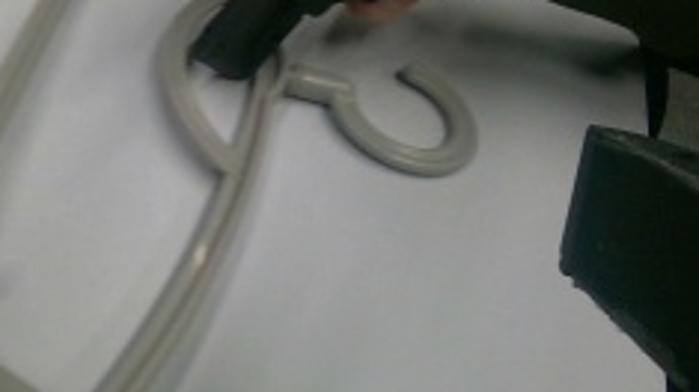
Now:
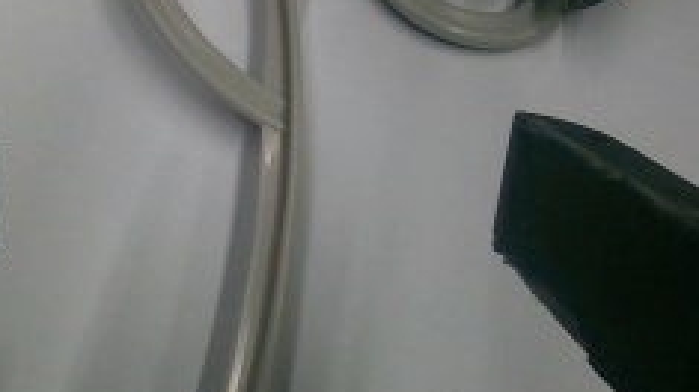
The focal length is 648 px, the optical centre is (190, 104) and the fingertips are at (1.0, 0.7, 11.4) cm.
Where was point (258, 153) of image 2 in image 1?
[218, 193]
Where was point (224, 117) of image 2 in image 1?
[204, 174]
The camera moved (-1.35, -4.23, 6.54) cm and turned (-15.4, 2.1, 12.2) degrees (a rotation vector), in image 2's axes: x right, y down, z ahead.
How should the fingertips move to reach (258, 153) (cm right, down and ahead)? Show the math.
Match in image 1: (218, 193)
Lens distortion: small
Without the rotation = (218, 193) rotated by (15.4, -2.1, -12.2) degrees = (194, 14)
Shift in y = 14 - 153 = -139 px
Pixels from centre = 14 - 104 = -90 px
Depth = (focal length * move down - pixels from centre * move ahead) / shift = (648 * (-4.23) - (-90) * 6.54) / (-139) = (-2741.04 - (-588.6)) / (-139) = -2152.44 / (-139) = 15.5 cm
Right of the camera = (x - centre x) * depth / focal length = (258 - 190) * 15.5 / 648 = 1.6 cm
Down from the camera = (y - centre y) * depth / focal length = (153 - 104) * 15.5 / 648 = 1.2 cm
From the fingertips = (right, down, depth) - fingertips = (1.6, 1.2, 15.5) - (1.0, 0.7, 11.4) = (0.6, 0.5, 4.1) cm
Between the fingers? no
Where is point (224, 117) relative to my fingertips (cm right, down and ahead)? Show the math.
Match in image 1: (204, 174)
Lens distortion: small
Without the rotation = (204, 174) rotated by (15.4, -2.1, -12.2) degrees = (176, -2)
Shift in y = -2 - 117 = -119 px
Pixels from centre = -2 - 104 = -106 px
Depth = (focal length * move down - pixels from centre * move ahead) / shift = (648 * (-4.23) - (-106) * 6.54) / (-119) = (-2741.04 - (-693.24)) / (-119) = -2047.8 / (-119) = 17.2 cm
Right of the camera = (x - centre x) * depth / focal length = (224 - 190) * 17.2 / 648 = 0.9 cm
Down from the camera = (y - centre y) * depth / focal length = (117 - 104) * 17.2 / 648 = 0.3 cm
From the fingertips = (right, down, depth) - fingertips = (0.9, 0.3, 17.2) - (1.0, 0.7, 11.4) = (-0.1, -0.4, 5.8) cm
Between the fingers? no
